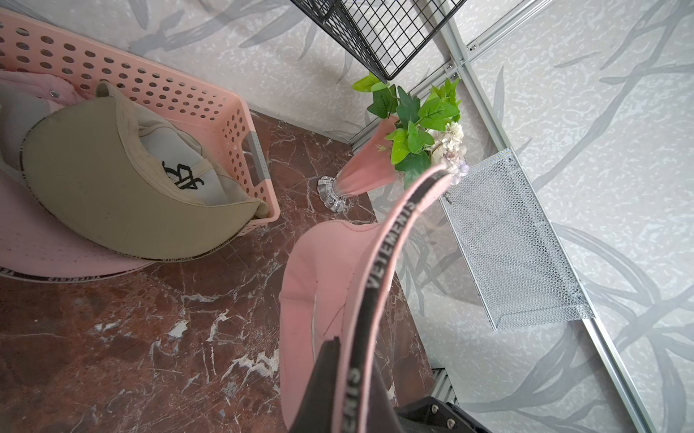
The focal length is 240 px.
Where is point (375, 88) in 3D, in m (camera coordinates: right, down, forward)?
(0.048, -0.192, 0.393)

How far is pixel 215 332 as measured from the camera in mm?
316

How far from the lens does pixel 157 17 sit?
0.355 m

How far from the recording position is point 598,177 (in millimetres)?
529

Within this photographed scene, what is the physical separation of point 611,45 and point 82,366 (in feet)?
3.207

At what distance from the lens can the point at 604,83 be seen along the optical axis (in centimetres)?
52.2

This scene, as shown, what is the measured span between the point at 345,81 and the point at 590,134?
56.6cm

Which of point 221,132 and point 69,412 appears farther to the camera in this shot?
point 221,132

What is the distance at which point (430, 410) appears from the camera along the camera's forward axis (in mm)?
228

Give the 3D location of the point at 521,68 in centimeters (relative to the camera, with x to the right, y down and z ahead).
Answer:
(43.6, -34.3, 60.4)

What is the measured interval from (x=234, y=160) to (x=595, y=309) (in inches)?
31.46

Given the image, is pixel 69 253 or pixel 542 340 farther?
pixel 542 340

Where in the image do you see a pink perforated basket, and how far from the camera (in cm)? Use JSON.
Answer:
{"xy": [209, 97], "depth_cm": 37.3}

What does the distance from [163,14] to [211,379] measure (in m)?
0.477

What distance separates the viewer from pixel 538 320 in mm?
562

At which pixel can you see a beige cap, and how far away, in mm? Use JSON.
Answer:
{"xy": [105, 179], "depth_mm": 211}

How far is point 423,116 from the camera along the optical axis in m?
0.370

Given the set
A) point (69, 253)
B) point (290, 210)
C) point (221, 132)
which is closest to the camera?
point (69, 253)

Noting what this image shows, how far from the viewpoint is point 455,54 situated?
0.610 meters
